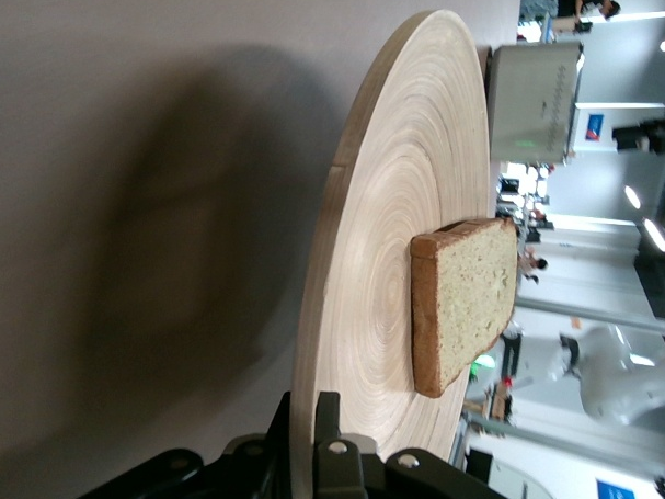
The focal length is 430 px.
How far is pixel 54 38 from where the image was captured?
12.3 cm

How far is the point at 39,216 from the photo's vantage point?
125 millimetres

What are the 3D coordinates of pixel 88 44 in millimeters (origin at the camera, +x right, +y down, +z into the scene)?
(-75, -63, 132)

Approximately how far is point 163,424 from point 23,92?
0.134 m

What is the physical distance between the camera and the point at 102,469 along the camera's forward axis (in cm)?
15.5

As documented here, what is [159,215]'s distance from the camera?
16.5cm

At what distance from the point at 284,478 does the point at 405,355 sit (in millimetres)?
173

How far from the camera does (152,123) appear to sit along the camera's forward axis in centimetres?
15.7

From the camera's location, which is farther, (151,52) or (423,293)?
(423,293)

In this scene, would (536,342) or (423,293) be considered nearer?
(423,293)

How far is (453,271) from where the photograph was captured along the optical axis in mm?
285

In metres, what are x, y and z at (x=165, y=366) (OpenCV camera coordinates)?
(-0.070, 0.049, 0.177)

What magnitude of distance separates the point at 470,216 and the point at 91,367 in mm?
282

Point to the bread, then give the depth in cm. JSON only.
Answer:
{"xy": [463, 301], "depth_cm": 30.2}

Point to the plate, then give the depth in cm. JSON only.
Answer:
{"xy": [388, 263], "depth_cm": 24.7}

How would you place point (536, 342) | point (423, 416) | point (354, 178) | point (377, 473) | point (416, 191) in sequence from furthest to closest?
1. point (536, 342)
2. point (423, 416)
3. point (416, 191)
4. point (354, 178)
5. point (377, 473)

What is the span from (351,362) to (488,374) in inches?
36.43

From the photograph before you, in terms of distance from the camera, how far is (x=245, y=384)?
0.232 meters

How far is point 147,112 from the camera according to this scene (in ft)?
0.505
